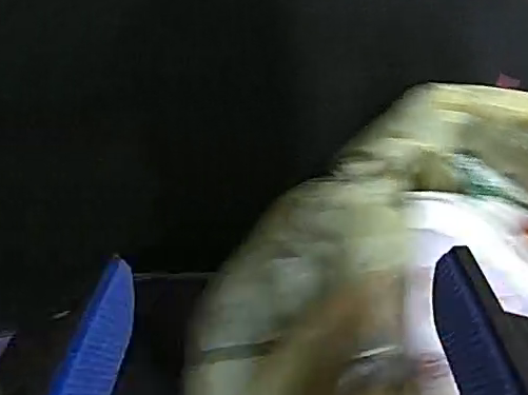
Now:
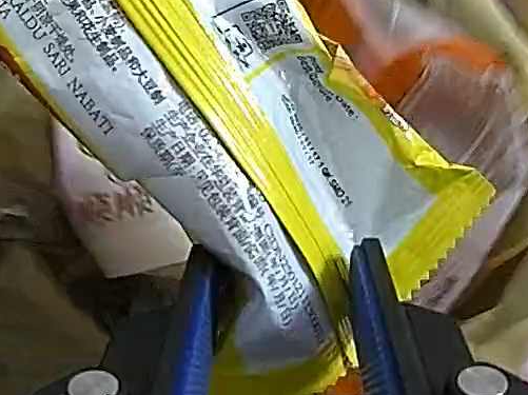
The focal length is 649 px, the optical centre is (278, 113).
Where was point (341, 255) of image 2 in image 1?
out of view
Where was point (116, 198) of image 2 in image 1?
hidden
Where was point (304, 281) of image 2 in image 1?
out of view
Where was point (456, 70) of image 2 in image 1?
out of view
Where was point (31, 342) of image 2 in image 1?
out of view
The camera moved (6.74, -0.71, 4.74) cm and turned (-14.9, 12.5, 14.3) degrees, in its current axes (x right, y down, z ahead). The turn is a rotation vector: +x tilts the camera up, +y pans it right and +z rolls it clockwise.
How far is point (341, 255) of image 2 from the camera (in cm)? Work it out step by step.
Match in image 1: out of view, so can't triangulate
Depth by eye ≈ 12.3 cm
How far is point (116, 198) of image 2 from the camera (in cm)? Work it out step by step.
Match in image 1: hidden, so can't triangulate
Depth by eye ≈ 16.2 cm
